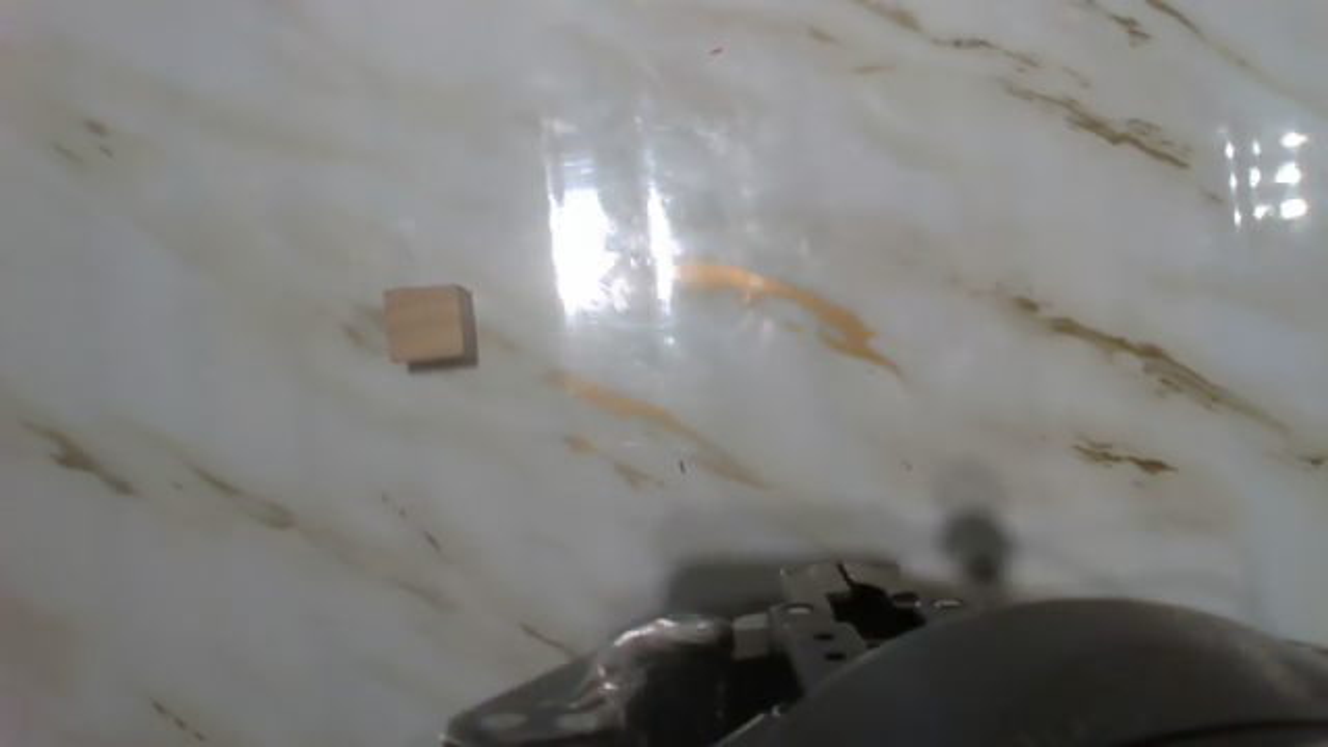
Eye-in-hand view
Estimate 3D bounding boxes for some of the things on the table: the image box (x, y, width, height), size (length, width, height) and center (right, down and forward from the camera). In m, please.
wooden cube: [384, 284, 93, 83]; [0.032, 0.031, 0.029]; [-0.097, -0.019, 0.400] m

